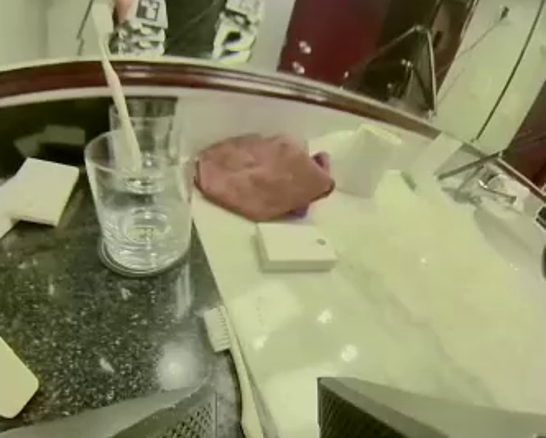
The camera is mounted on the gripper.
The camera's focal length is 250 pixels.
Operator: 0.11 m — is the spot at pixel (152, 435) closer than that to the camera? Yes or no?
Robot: yes
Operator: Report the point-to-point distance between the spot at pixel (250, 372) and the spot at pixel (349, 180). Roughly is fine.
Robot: roughly 0.33 m
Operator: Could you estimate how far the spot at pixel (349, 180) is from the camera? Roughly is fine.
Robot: roughly 0.39 m
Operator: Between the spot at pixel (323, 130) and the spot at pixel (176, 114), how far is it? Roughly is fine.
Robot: roughly 0.23 m
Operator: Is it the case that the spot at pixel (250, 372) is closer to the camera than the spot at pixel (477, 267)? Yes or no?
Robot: yes
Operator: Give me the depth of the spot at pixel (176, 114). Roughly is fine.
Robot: roughly 0.30 m
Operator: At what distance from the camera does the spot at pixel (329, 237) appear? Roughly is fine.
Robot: roughly 0.29 m
